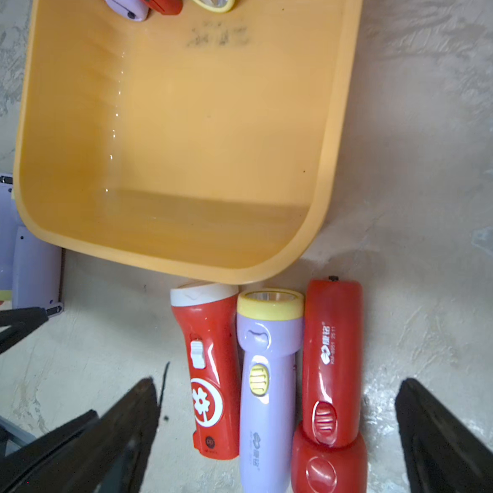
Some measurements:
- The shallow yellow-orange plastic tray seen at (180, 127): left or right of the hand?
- left
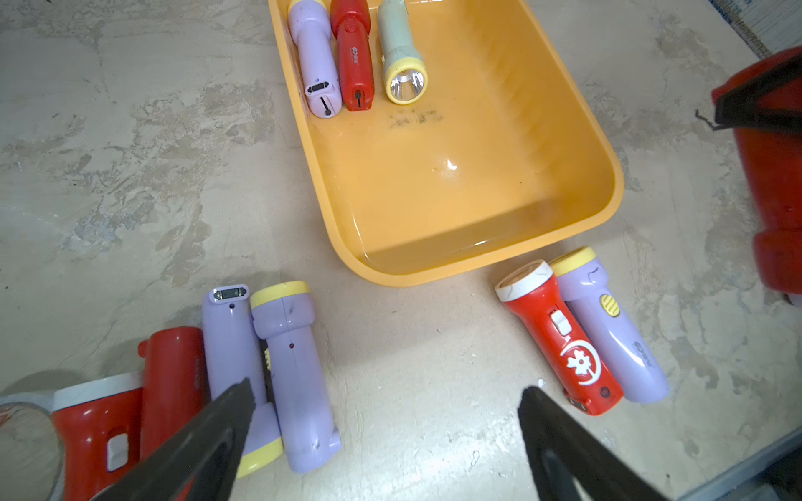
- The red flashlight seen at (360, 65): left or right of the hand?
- left
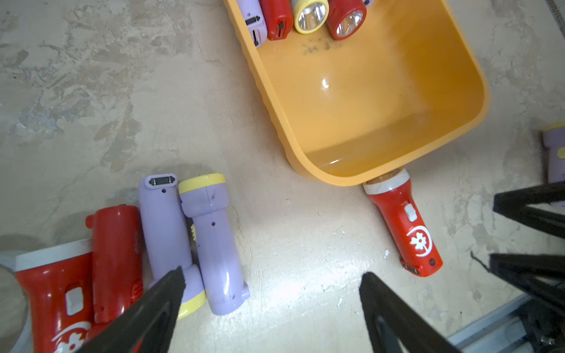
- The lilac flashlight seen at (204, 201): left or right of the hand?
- left
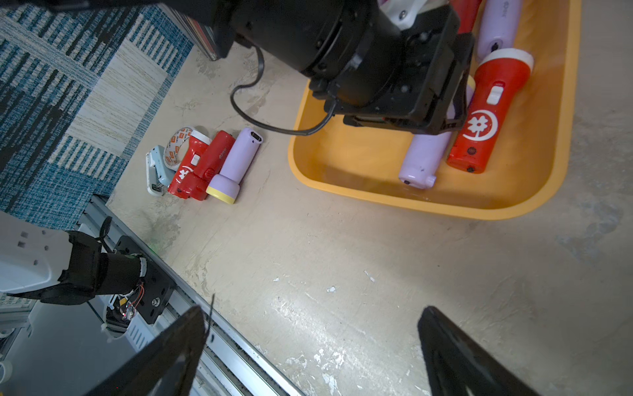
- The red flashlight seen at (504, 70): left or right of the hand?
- right
